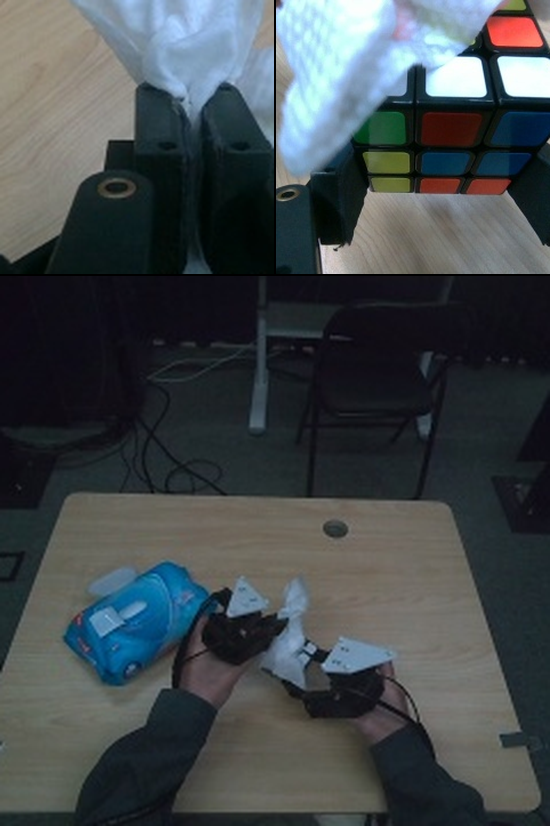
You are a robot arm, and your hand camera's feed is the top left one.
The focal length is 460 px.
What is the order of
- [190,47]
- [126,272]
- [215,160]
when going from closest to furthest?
[126,272]
[215,160]
[190,47]

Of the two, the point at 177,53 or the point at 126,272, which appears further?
the point at 177,53

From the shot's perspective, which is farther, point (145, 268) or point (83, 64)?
point (83, 64)

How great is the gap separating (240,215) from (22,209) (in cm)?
14.8

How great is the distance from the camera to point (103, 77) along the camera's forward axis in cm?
25.7

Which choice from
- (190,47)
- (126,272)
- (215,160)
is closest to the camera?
(126,272)

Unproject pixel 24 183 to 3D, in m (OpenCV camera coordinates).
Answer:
(-0.052, 0.021, 0.218)

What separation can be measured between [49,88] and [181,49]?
16.1 centimetres

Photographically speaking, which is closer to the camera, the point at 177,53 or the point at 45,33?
the point at 177,53

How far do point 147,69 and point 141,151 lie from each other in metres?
0.030

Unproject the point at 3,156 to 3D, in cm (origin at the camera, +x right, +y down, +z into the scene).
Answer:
(-6.5, 0.9, 22.5)

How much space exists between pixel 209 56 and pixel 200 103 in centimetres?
1.1

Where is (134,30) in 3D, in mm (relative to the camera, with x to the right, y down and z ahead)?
(-1, -26, 112)

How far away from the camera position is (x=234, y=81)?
0.104 metres

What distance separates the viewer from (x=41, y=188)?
0.711ft

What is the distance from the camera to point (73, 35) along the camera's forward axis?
27.4 cm

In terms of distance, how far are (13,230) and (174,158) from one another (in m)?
0.143

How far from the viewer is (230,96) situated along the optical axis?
97mm

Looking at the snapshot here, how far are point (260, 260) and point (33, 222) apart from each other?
0.147 metres

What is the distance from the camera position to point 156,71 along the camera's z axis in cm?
10.2

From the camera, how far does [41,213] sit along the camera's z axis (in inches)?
8.28

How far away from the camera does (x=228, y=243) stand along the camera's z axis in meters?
0.083

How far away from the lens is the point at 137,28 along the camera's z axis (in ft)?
0.365
